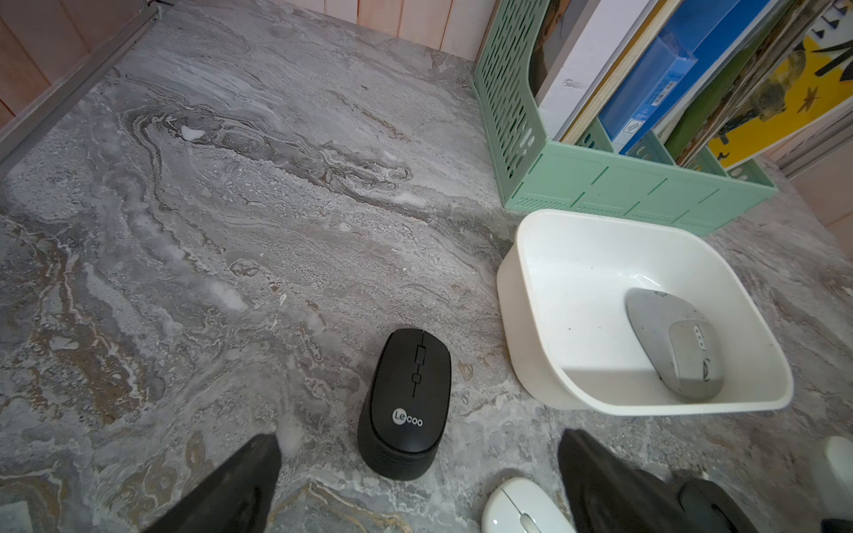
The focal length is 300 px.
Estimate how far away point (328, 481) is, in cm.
19.3
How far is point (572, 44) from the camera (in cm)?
26.5
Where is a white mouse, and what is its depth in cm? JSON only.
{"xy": [520, 509], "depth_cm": 19.8}
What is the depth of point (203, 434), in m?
0.19
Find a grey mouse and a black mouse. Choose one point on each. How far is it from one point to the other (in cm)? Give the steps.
Grey mouse: pixel (676, 334), depth ≈ 27.5 cm
Black mouse: pixel (407, 402), depth ≈ 19.7 cm
Difference in the image plane ≈ 24.7 cm
Depth difference = 27.5 − 19.7 = 7.8 cm
Distance = √(difference in the image plane² + depth difference²) = √(24.7² + 7.8²) = 25.9 cm
